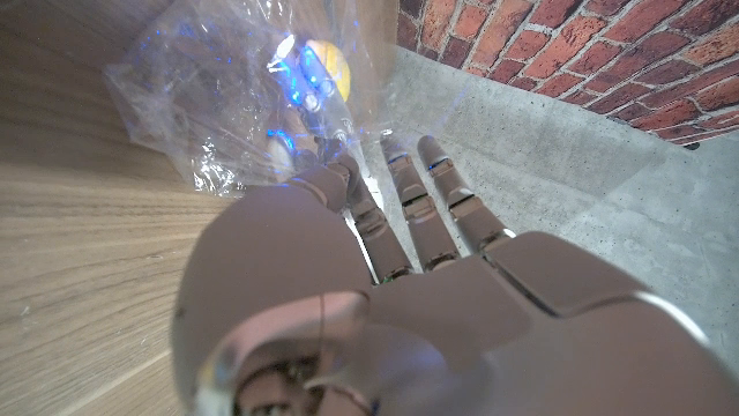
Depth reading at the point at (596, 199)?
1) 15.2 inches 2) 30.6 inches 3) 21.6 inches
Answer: 2
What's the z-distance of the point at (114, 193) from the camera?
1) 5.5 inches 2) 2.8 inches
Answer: 1
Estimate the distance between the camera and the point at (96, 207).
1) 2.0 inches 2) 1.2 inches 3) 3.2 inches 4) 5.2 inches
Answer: 4
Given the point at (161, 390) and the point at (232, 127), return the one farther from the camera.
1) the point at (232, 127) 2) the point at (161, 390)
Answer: 2
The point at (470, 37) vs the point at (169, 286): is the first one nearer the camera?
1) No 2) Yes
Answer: 1
